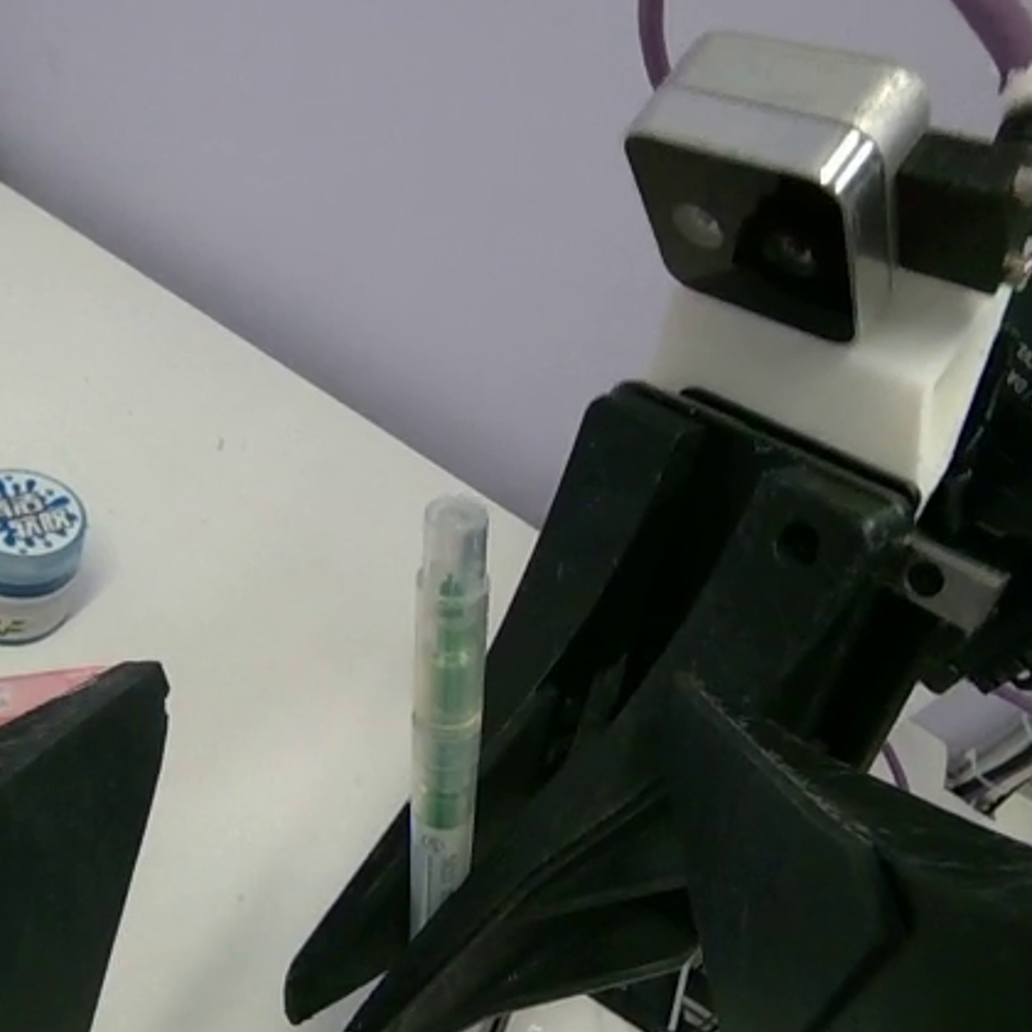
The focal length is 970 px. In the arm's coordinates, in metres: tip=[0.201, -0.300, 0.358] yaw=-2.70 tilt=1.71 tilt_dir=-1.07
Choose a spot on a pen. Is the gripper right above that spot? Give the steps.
Pen: pixel (448, 728)
Where the gripper would land: below the image
Offset right in the image ≈ 0.003 m
Offset up in the image ≈ -0.014 m (as if seen from straight overhead; perspective puts the point's pixel above the landing spot)
Image right, in the arm's axes = (cos(yaw), sin(yaw)) = (cos(-2.70), sin(-2.70)) = (-0.904, -0.427)
Image up, in the arm's axes = (-sin(yaw), cos(yaw)) = (0.427, -0.904)
Move = offset right × image right + offset up × image up = 0.003 × (-0.904, -0.427) + (-0.014) × (0.427, -0.904) = (-0.009, 0.011) m
Target = tip + move = (0.201, -0.300) + (-0.009, 0.011) = (0.192, -0.289) m
Length of the move = √((-0.009)² + 0.011²) = 0.014 m
Lined up (within 0.02 m)? 0.014 < 0.02, so yes
